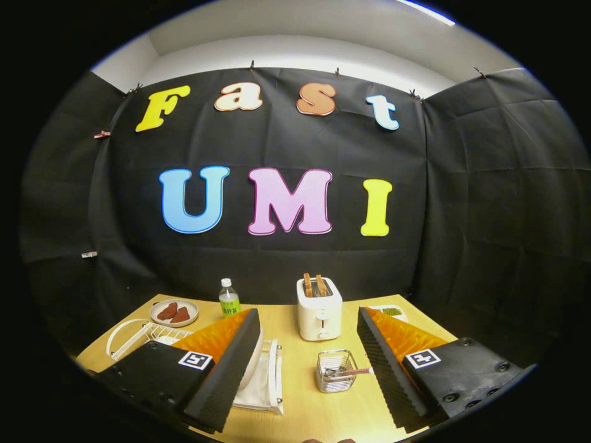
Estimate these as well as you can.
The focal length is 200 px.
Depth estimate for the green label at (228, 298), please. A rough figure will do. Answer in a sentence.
In this image, the depth of the green label at (228, 298) is roughly 0.52 m.
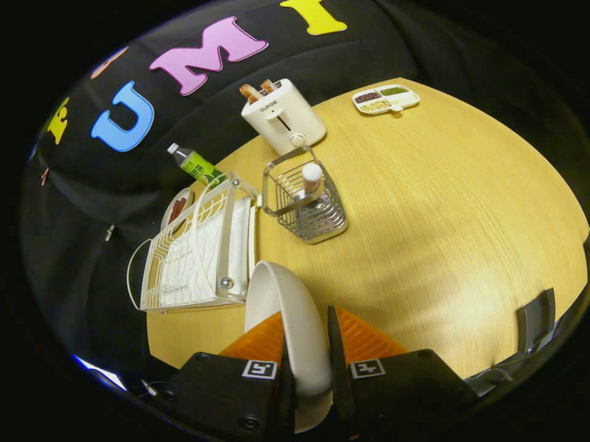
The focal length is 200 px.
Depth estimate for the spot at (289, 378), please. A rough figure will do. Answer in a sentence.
In this image, the depth of the spot at (289, 378) is roughly 0.06 m.
